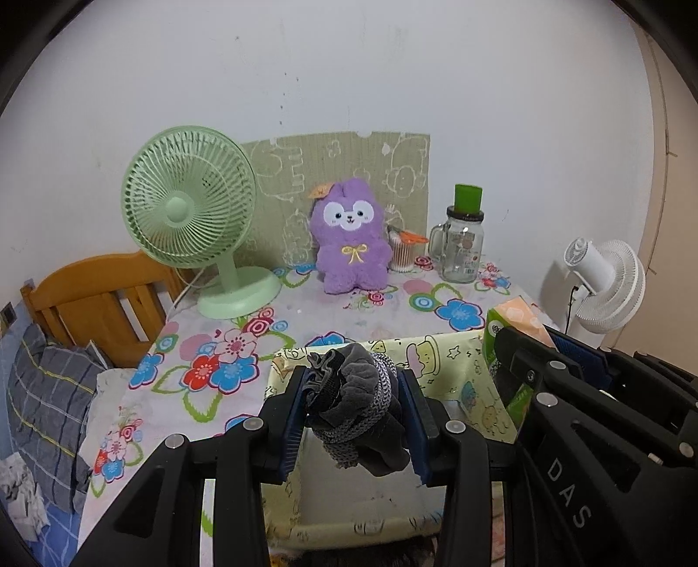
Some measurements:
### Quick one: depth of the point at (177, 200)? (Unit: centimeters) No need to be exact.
27 cm.

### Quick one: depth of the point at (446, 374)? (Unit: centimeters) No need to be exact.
25 cm.

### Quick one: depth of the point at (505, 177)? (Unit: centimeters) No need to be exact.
52 cm.

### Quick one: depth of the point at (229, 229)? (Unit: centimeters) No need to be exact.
34 cm.

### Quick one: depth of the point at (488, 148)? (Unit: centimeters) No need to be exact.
48 cm.

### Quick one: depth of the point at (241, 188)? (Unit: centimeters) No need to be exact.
31 cm.

